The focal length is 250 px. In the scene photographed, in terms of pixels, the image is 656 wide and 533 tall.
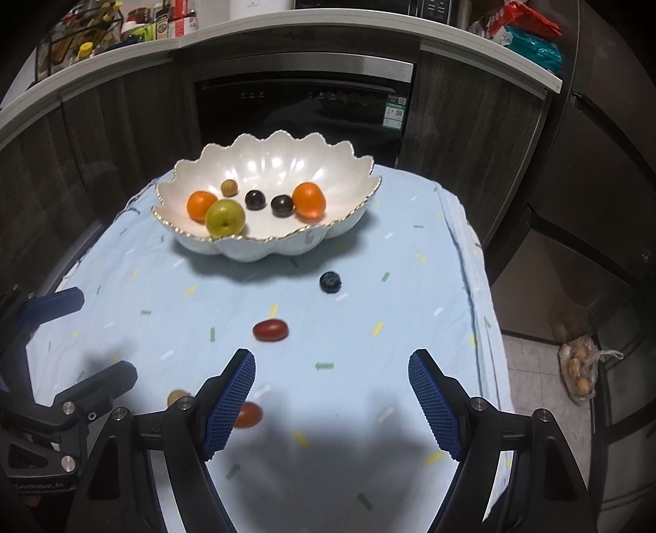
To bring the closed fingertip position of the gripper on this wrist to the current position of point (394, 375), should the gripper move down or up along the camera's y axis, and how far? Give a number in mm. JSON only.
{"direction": "down", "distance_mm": 39}

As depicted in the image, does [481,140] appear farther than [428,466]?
Yes

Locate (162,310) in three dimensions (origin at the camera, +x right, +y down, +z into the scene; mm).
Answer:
(-174, 28, 215)

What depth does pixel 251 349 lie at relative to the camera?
0.201 metres

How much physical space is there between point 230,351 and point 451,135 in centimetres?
60.6

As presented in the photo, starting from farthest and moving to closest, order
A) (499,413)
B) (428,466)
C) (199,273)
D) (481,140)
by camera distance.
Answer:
1. (481,140)
2. (199,273)
3. (428,466)
4. (499,413)

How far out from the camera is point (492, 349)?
0.204 meters

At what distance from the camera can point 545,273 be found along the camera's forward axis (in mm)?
518

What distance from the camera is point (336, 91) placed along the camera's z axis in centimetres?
46.1

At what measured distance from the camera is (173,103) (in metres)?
0.480

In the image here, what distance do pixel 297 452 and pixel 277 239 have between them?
0.554 ft

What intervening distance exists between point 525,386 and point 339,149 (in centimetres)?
92.5

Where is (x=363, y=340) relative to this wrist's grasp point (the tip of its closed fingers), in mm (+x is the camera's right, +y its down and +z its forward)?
(26, 13, 84)

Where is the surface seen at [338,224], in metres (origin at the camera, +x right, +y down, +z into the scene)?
(0.006, -0.054, 0.232)

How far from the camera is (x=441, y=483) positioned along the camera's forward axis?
130 millimetres

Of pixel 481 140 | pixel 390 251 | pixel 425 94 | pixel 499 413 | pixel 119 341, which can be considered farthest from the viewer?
pixel 481 140

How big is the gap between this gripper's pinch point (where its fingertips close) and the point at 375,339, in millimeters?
92

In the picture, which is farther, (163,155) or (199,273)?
(163,155)

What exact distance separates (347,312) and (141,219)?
1.143 feet

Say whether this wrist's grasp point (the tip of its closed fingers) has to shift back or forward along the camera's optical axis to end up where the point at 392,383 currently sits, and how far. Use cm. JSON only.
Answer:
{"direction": "forward", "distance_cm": 5.8}

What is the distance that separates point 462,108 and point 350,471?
2.130ft

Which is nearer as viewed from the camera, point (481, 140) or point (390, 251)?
point (390, 251)

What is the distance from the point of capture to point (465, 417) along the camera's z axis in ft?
0.216

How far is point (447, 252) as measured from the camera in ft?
0.959

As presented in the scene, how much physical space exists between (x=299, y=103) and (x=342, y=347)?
0.580 m

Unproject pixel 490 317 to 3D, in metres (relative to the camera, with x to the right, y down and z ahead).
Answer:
(0.169, 0.037, 0.230)

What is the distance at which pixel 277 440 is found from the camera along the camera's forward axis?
0.502 ft
